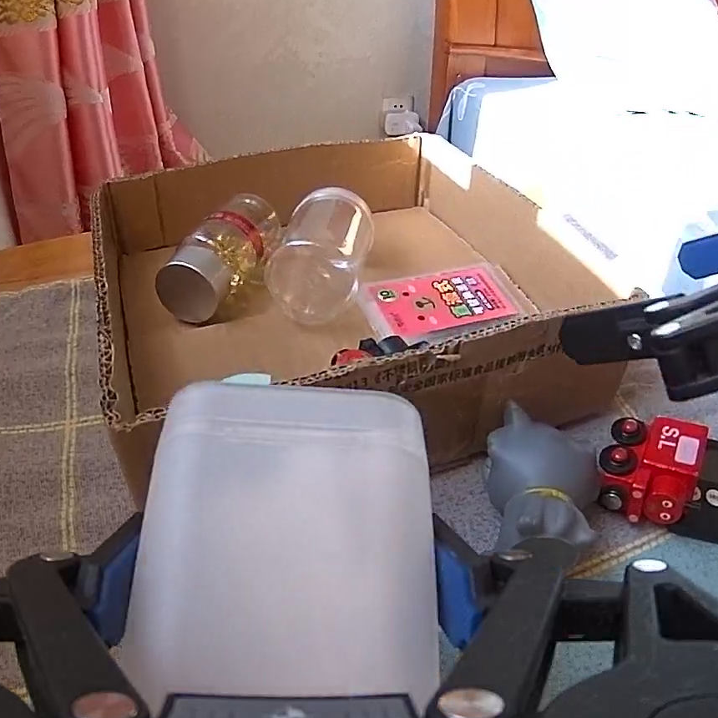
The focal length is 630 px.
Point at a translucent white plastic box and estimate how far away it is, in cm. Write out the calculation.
Location: (287, 519)
Opposite edges: (138, 548), (432, 543)
Apparent size = √((432 - 138)² + (548 - 543)²) = 294 px
Real size ≈ 5.7 cm
Distance = focal length × real size / apparent size = 630 × 5.7 / 294 = 12.2 cm
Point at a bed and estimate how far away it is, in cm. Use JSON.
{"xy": [629, 152], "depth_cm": 93.9}
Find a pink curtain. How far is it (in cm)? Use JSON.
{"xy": [62, 27], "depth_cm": 71.2}
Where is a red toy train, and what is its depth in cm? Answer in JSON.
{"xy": [650, 469], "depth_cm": 25.0}
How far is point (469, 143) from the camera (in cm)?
126.4
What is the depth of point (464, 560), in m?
0.11
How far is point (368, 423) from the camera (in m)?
0.13
